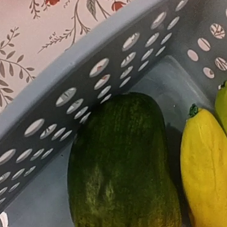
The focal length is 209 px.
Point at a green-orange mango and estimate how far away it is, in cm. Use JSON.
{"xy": [124, 191], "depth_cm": 8.9}
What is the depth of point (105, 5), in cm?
13.9
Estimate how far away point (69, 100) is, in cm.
7.2
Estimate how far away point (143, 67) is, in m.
0.118
